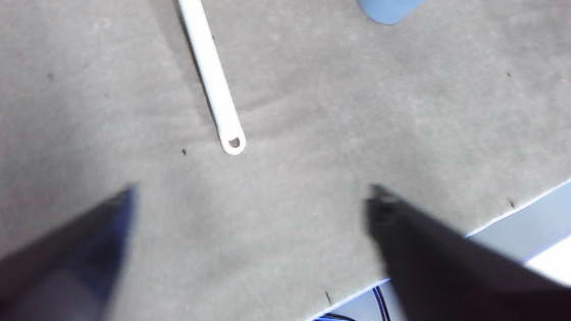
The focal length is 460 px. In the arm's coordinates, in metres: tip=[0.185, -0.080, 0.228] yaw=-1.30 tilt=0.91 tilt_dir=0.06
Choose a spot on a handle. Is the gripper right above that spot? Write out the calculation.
Handle: at (229, 129)
Going straight down, the gripper lands at: (168, 305)
Error right in the picture ≈ 0.038 m
Error up in the picture ≈ 0.133 m
Picture right, in the arm's axes = (cos(yaw), sin(yaw)) = (cos(-1.30), sin(-1.30)) = (0.267, -0.964)
Picture up, in the arm's axes = (-sin(yaw), cos(yaw)) = (0.964, 0.267)
Move = error right × picture right + error up × picture up = 0.038 × (0.267, -0.964) + 0.133 × (0.964, 0.267) = (0.138, -0.001) m
Target = tip + move = (0.185, -0.080) + (0.138, -0.001) = (0.323, -0.081) m
Distance to move = √(0.138² + (-0.001)²) = 0.138 m
Lined up (within 0.02 m)? 0.138 ≥ 0.02, so no
